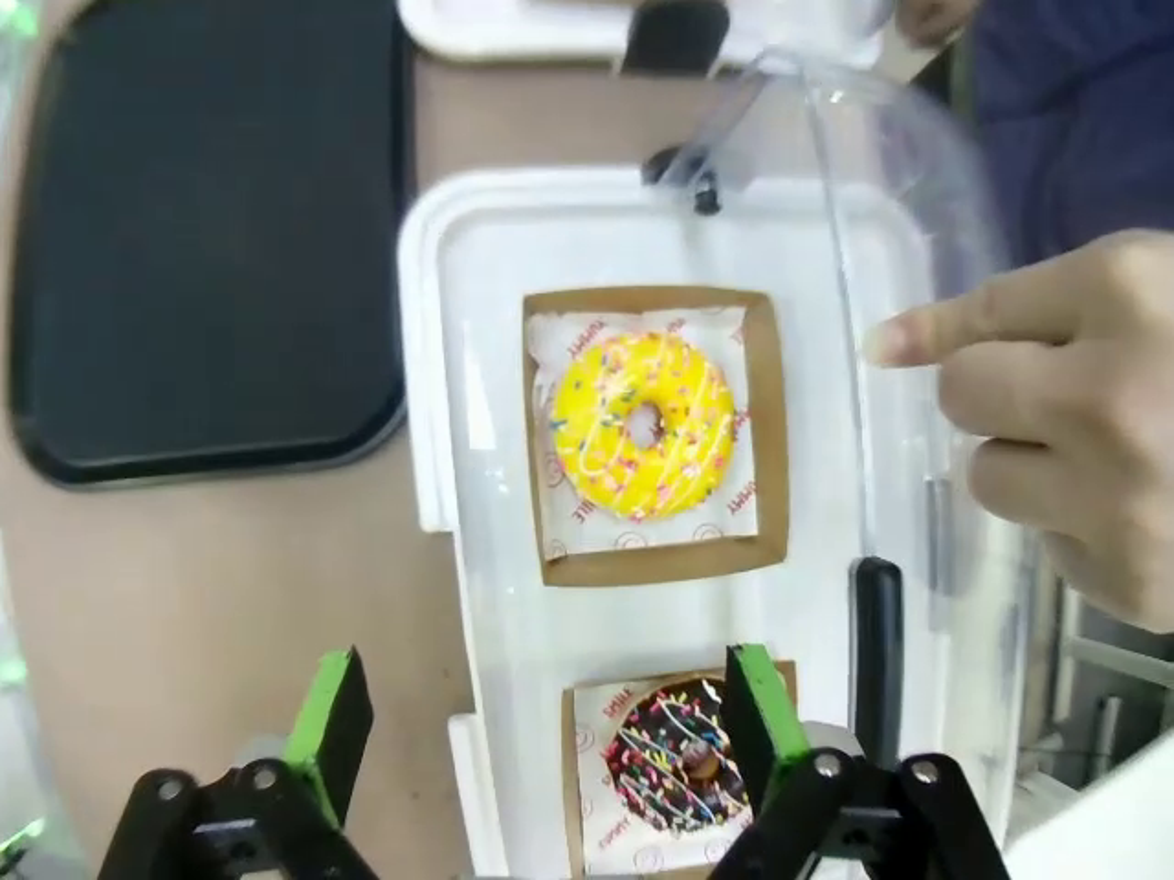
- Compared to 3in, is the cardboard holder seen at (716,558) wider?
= yes
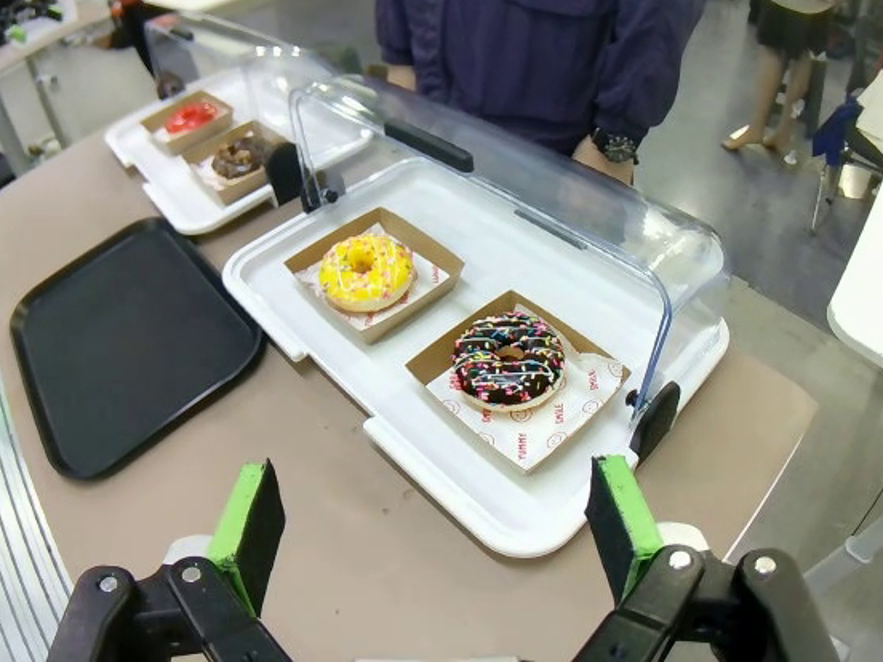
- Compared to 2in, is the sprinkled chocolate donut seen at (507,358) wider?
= yes
